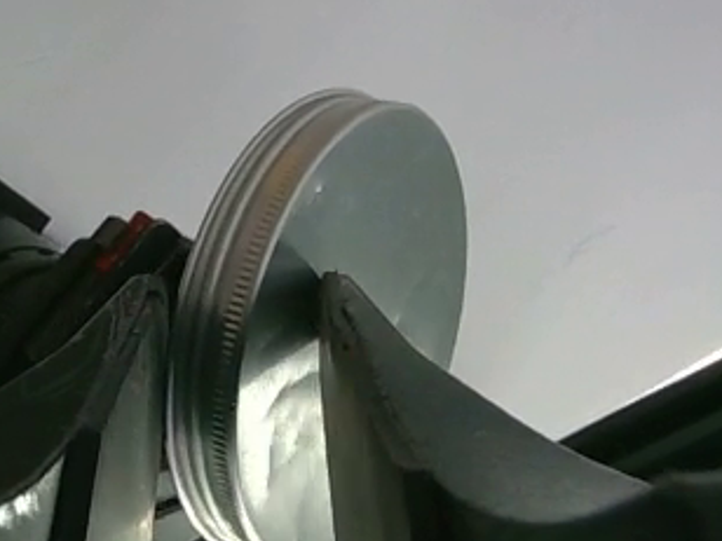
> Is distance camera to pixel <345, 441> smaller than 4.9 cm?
no
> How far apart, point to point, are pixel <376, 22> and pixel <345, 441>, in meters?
0.694 m
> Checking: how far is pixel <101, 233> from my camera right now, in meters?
0.242 m
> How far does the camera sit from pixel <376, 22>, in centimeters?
75.9 cm
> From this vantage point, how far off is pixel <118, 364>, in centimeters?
10.1 cm
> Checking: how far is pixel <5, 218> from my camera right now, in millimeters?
321 mm
